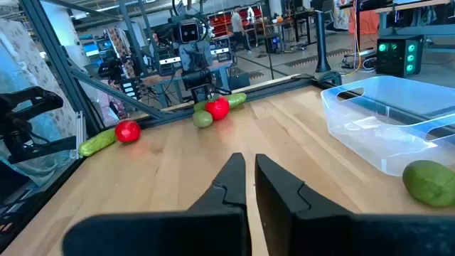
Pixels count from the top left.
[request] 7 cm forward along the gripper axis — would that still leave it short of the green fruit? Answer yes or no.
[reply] yes
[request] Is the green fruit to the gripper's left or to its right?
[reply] right
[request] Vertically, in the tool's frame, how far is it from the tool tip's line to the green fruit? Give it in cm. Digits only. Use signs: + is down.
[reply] 8.7
